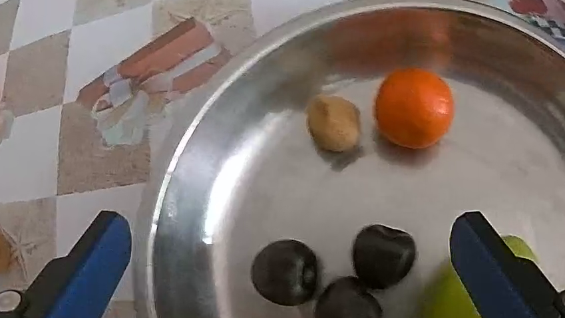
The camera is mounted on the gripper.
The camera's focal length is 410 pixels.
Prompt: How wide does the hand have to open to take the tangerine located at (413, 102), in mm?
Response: Roughly 36 mm.

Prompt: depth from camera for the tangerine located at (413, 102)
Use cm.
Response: Roughly 16.8 cm.

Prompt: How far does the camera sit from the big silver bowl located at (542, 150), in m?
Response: Roughly 0.174 m.

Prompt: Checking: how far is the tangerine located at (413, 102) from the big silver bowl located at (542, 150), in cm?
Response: Roughly 7.8 cm.

